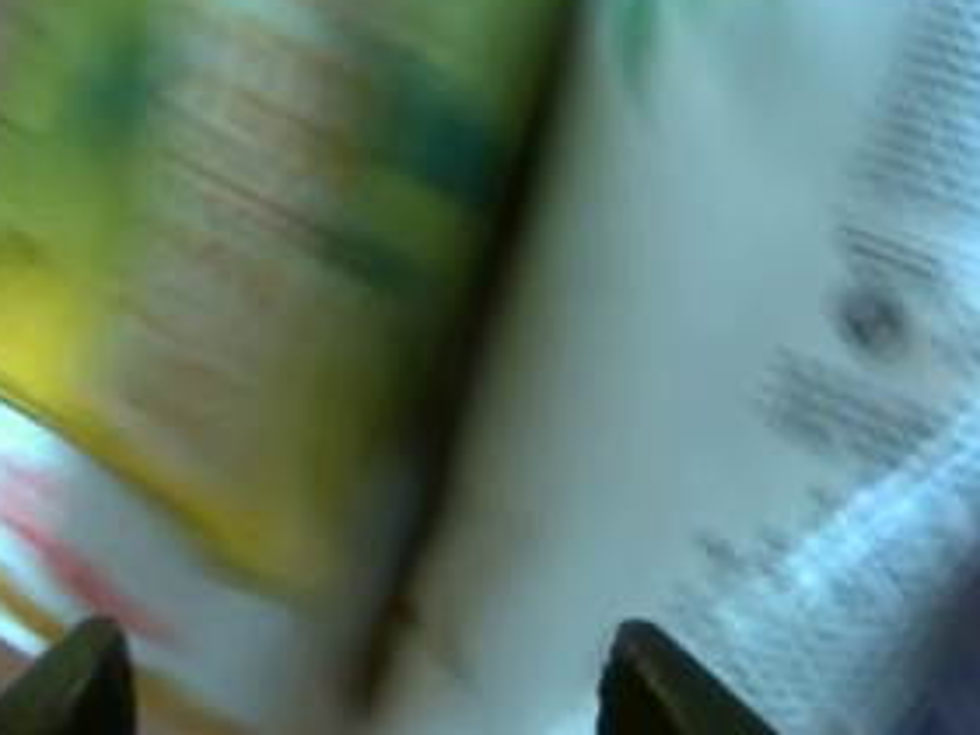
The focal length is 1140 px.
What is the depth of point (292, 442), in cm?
13.5
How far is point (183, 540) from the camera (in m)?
0.135
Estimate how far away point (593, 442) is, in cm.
12.9
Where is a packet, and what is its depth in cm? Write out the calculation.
Pixel: (187, 232)
Endpoints: (4, 62), (494, 197)
Size in the image = √((494 − 4)² + (197 − 62)²) = 508 px
Real size ≈ 6.3 cm
Depth = focal length × real size / size in the image = 1140 × 6.3 / 508 = 14.1 cm
